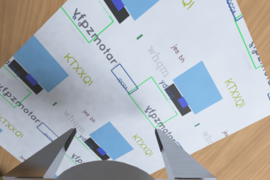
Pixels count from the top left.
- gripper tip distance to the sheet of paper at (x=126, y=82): 5 centimeters
